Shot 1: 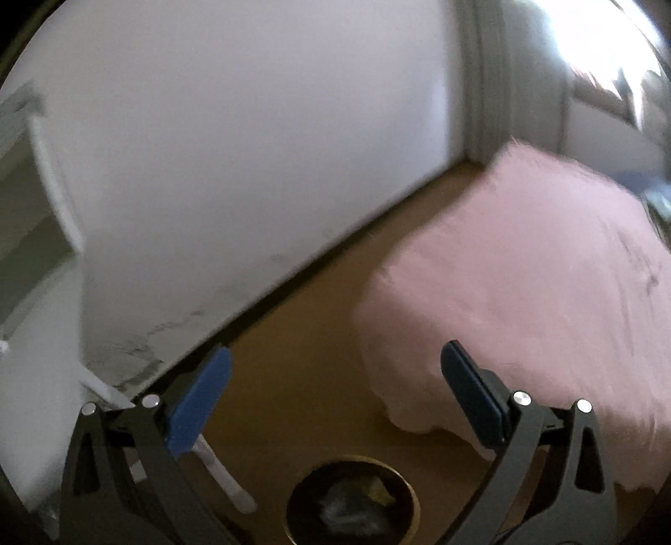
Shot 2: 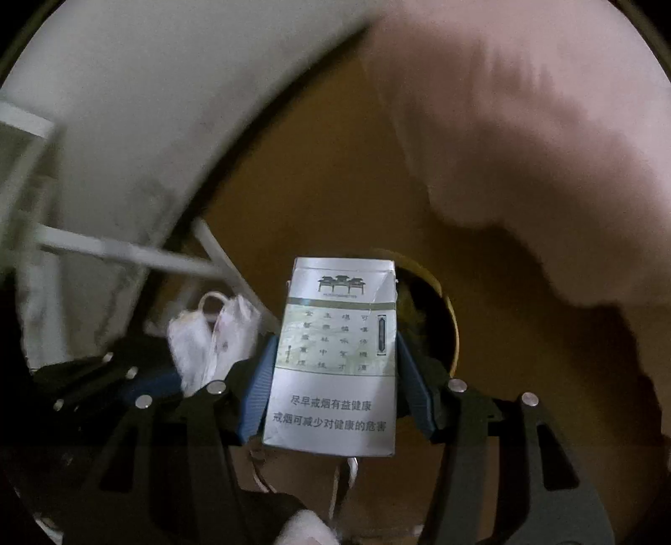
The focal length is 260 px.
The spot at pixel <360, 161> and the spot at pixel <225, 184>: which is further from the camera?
The spot at pixel <225, 184>.
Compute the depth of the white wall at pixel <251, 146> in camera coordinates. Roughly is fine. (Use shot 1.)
About 665 mm.
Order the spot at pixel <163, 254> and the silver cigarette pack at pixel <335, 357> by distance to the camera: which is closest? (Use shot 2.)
The silver cigarette pack at pixel <335, 357>.
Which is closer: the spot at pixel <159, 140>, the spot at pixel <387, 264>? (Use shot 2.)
The spot at pixel <387, 264>.
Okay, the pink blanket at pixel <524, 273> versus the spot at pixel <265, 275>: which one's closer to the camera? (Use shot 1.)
The pink blanket at pixel <524, 273>.
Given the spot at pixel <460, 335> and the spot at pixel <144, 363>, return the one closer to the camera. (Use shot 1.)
The spot at pixel <460, 335>.
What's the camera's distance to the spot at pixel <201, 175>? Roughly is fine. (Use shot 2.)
About 706 mm.
